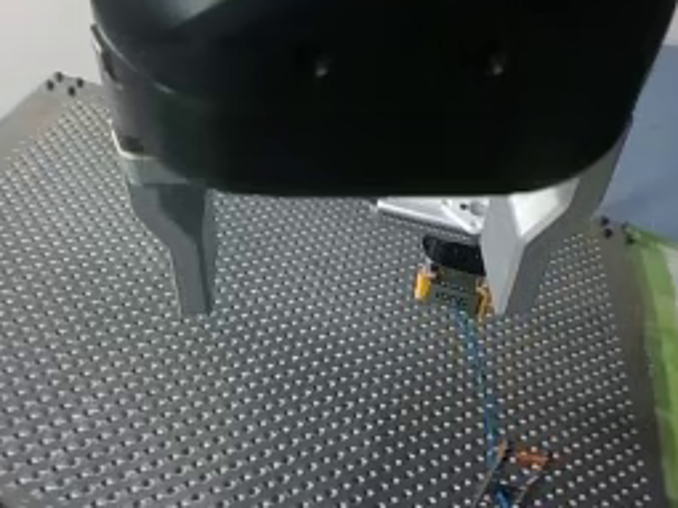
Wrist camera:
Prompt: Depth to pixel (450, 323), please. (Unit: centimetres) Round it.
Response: About 86 centimetres.

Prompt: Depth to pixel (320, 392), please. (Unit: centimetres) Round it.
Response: About 74 centimetres.

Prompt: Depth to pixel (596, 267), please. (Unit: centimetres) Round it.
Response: About 102 centimetres.

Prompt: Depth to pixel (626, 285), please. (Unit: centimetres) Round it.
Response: About 100 centimetres.

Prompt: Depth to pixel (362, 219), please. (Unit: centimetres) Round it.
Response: About 99 centimetres.

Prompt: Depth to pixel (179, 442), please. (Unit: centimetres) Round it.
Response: About 65 centimetres.

